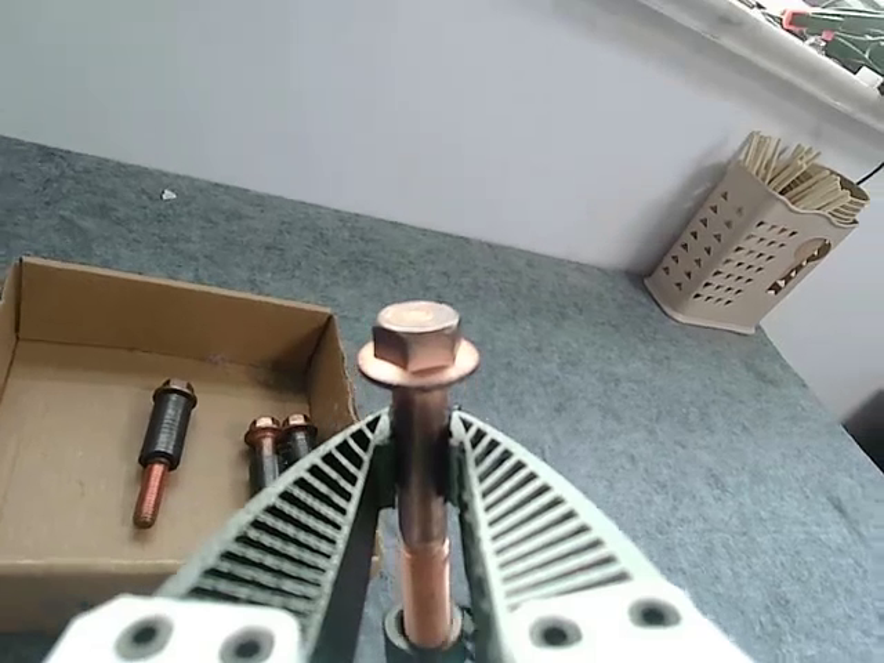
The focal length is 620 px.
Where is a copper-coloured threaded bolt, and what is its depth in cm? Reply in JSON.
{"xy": [155, 473], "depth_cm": 27.7}
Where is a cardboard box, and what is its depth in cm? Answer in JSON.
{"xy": [93, 339], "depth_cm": 31.7}
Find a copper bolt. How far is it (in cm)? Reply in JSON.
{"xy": [416, 355], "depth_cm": 11.2}
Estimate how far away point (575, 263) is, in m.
0.655
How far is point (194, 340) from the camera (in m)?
0.335
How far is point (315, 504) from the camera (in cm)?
10.1
